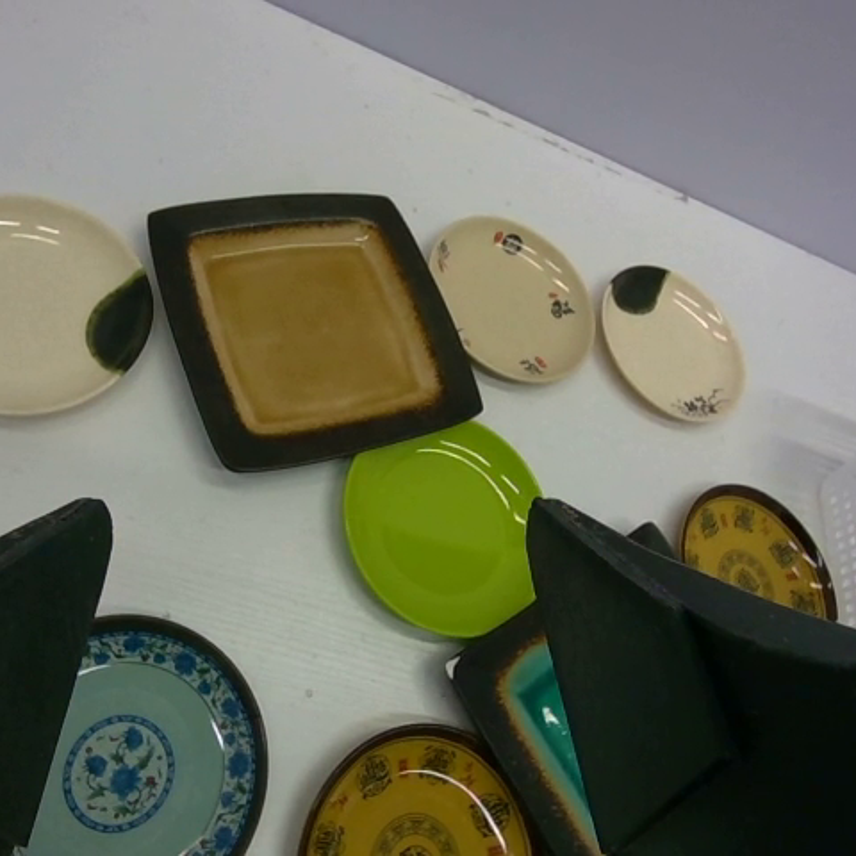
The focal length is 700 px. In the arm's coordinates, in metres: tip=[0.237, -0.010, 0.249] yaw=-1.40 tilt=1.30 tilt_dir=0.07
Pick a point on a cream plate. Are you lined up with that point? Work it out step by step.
Cream plate: pixel (15, 304)
Going straight down, the gripper lands at: (180, 645)
Offset right in the image: about -0.114 m
Offset up in the image: about 0.193 m
Image right, in the arm's axes = (cos(yaw), sin(yaw)) = (cos(-1.40), sin(-1.40)) = (0.170, -0.985)
Image up, in the arm's axes = (-sin(yaw), cos(yaw)) = (0.985, 0.170)
Move = offset right * image right + offset up * image up = -0.114 * (0.170, -0.985) + 0.193 * (0.985, 0.170) = (0.171, 0.145) m
New position = tip + move = (0.237, -0.010) + (0.171, 0.145) = (0.408, 0.135) m
Distance to move = sqrt(0.171^2 + 0.145^2) = 0.224 m
Lined up (within 0.02 m)? 0.224 >= 0.02, so no
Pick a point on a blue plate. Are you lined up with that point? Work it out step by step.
Blue plate: pixel (157, 774)
Going straight down, the gripper lands at: (180, 645)
Offset right in the image: about -0.005 m
Offset up in the image: about -0.064 m
Image right, in the arm's axes = (cos(yaw), sin(yaw)) = (cos(-1.40), sin(-1.40)) = (0.170, -0.985)
Image up, in the arm's axes = (-sin(yaw), cos(yaw)) = (0.985, 0.170)
Move = offset right * image right + offset up * image up = -0.005 * (0.170, -0.985) + (-0.064) * (0.985, 0.170) = (-0.064, -0.006) m
New position = tip + move = (0.237, -0.010) + (-0.064, -0.006) = (0.173, -0.016) m
Distance to move = sqrt((-0.064)^2 + (-0.006)^2) = 0.064 m
Lined up (within 0.02 m)? 0.064 >= 0.02, so no
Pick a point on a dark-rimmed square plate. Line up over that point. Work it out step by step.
Dark-rimmed square plate: pixel (312, 325)
Going straight down, the gripper lands at: (180, 645)
Offset right in the image: about 0.073 m
Offset up in the image: about 0.215 m
Image right, in the arm's axes = (cos(yaw), sin(yaw)) = (cos(-1.40), sin(-1.40)) = (0.170, -0.985)
Image up, in the arm's axes = (-sin(yaw), cos(yaw)) = (0.985, 0.170)
Move = offset right * image right + offset up * image up = 0.073 * (0.170, -0.985) + 0.215 * (0.985, 0.170) = (0.224, -0.035) m
New position = tip + move = (0.237, -0.010) + (0.224, -0.035) = (0.461, -0.045) m
Distance to move = sqrt(0.224^2 + (-0.035)^2) = 0.227 m
Lined up before moving (within 0.02 m)? 0.227 >= 0.02, so no
